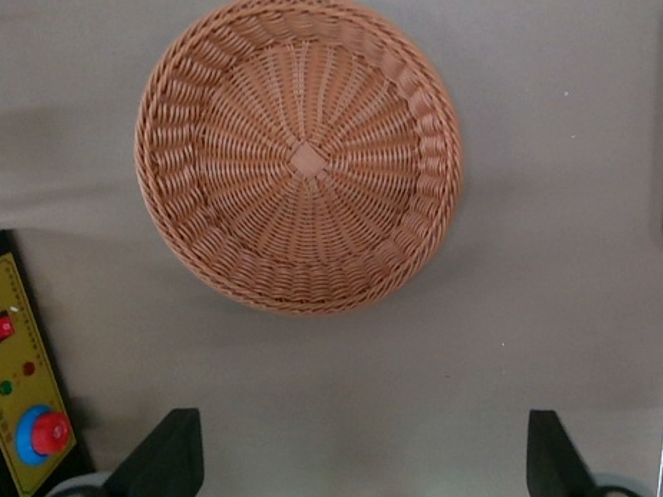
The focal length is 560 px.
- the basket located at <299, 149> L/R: Left.
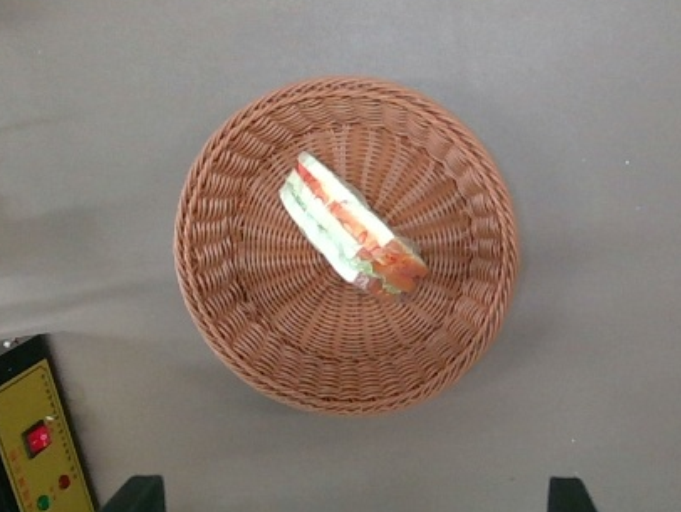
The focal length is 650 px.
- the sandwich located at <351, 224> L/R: Left.
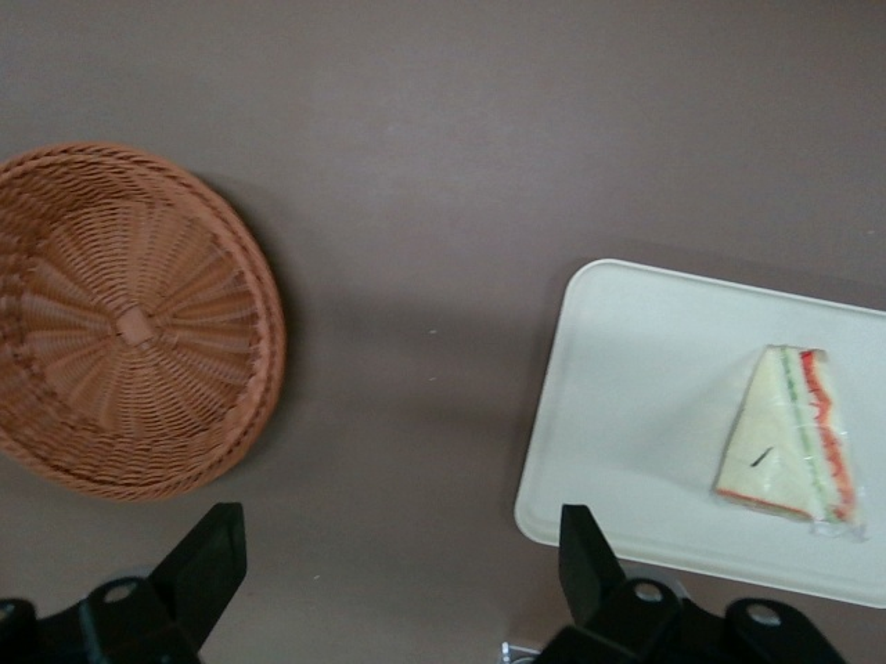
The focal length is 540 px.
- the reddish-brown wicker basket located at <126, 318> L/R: Left.
